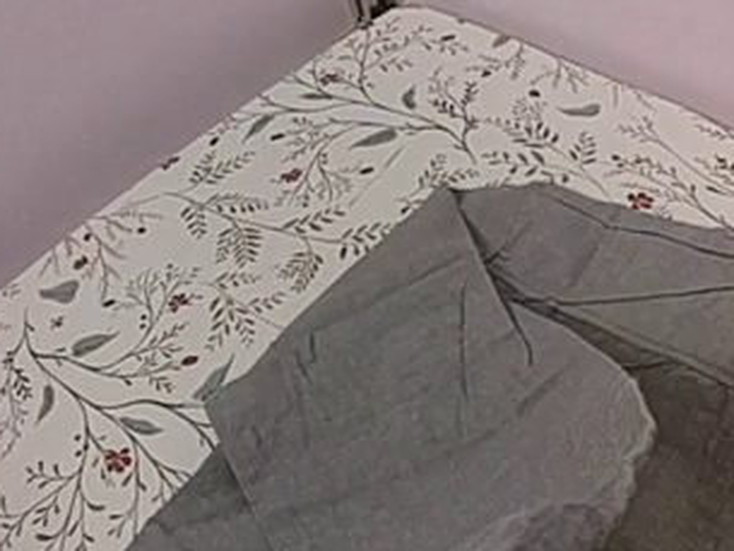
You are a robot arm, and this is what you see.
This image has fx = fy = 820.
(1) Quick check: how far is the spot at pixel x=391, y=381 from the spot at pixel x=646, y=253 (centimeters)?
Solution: Approximately 14.9 cm
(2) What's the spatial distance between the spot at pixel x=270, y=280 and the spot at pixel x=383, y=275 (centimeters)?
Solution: Approximately 6.8 cm
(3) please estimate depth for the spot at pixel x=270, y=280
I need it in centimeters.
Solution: Approximately 47.2 cm
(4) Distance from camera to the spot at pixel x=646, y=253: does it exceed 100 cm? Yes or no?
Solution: No
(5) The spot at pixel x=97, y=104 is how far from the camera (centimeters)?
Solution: Approximately 58.8 cm
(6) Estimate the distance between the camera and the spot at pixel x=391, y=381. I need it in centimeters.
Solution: Approximately 40.6 cm
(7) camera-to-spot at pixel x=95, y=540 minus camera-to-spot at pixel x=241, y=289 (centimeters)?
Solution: Approximately -9.0 cm
